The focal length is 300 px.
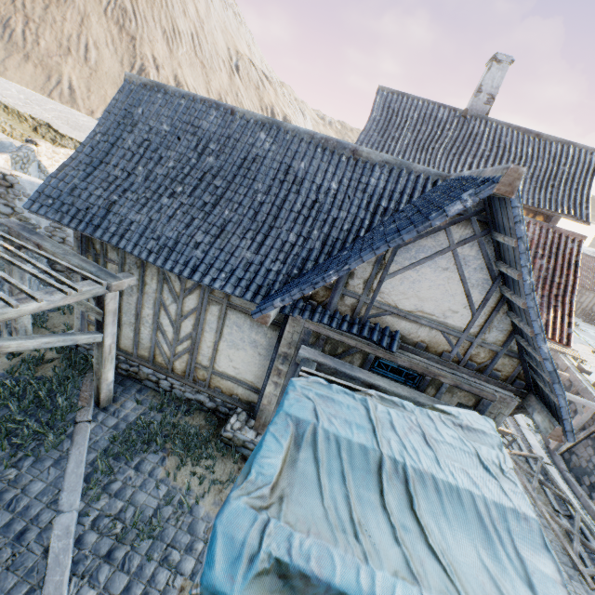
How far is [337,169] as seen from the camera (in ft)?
20.6

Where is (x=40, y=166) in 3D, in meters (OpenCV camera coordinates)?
(-11.81, -6.00, 13.66)

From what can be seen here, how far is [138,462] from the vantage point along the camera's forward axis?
562 centimetres

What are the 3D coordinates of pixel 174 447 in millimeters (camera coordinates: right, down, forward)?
(-2462, 3001, 5945)

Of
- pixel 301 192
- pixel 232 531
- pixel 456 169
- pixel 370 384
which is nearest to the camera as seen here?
pixel 232 531

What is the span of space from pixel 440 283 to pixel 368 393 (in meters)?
2.11

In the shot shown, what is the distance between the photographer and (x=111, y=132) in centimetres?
654

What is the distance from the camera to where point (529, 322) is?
4.03m

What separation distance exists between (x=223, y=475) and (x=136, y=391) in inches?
114

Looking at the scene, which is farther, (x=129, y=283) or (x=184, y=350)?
(x=184, y=350)

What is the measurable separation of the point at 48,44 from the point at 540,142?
59.7 meters

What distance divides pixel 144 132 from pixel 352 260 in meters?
5.69

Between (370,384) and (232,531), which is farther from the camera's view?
(370,384)

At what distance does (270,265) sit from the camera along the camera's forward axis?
571cm

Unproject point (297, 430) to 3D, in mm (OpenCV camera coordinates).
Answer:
(-5, 1560, 3479)

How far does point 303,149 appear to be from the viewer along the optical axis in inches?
255

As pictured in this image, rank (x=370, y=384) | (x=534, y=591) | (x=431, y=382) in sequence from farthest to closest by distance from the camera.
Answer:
(x=431, y=382), (x=370, y=384), (x=534, y=591)

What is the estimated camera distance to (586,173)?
42.2 ft

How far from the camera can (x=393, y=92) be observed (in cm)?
1409

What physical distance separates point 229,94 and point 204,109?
65394mm

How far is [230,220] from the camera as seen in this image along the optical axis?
602 centimetres

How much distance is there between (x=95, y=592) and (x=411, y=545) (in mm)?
4296

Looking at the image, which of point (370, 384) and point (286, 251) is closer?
point (370, 384)
